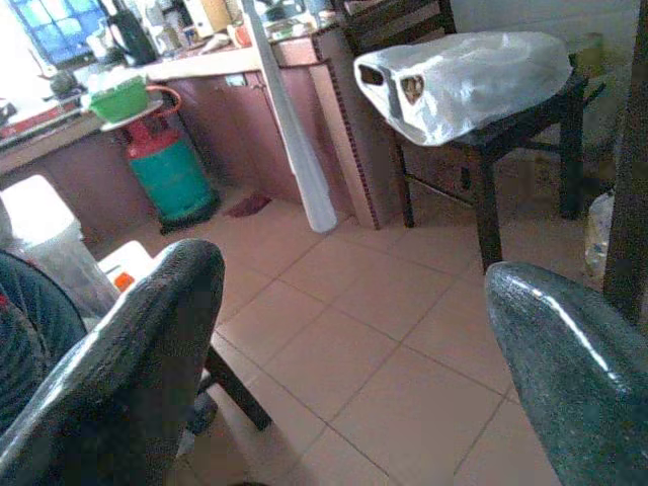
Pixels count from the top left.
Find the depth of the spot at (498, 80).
91.1cm
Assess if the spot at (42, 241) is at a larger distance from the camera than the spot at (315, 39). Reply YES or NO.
NO
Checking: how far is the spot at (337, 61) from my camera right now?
117.3cm
